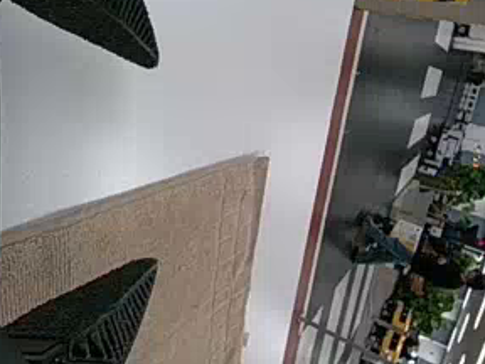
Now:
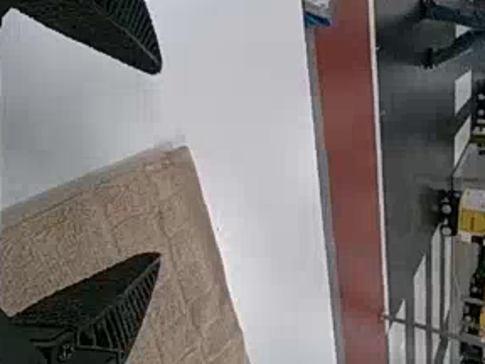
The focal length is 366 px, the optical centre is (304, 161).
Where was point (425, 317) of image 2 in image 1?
[336, 327]
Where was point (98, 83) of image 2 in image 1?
[244, 98]
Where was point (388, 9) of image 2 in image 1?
[376, 41]
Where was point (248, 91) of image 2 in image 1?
[302, 114]
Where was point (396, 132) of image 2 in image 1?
[354, 152]
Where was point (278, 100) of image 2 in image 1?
[314, 122]
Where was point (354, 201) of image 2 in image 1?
hidden
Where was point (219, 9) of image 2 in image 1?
[303, 60]
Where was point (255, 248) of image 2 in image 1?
[276, 218]
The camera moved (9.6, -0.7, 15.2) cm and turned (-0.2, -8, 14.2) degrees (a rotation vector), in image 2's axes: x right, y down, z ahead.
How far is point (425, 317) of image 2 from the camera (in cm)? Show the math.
Same point in image 1: (336, 327)
Lens distortion: small
Without the rotation = (336, 327) rotated by (0.2, 8, -14.2) degrees = (429, 311)
Parallax in y = 311 − 317 = -6 px, too small to triangulate
Depth by eye ≈ 494.3 cm
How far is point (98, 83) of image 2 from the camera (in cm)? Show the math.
Same point in image 1: (244, 98)
Lens distortion: small
Without the rotation = (244, 98) rotated by (0.2, 8, -14.2) degrees = (282, 108)
Parallax in x = 282 − 98 = 184 px
Pixels from centre = 282 − 304 = -22 px
Depth = (focal length × move right − pixels from centre × move ahead) / parallax = (366 × 9.6 − (-22) × 15.2) / 184 = (3513.6 − (-334.4)) / 184 = 3848 / 184 = 20.9 cm
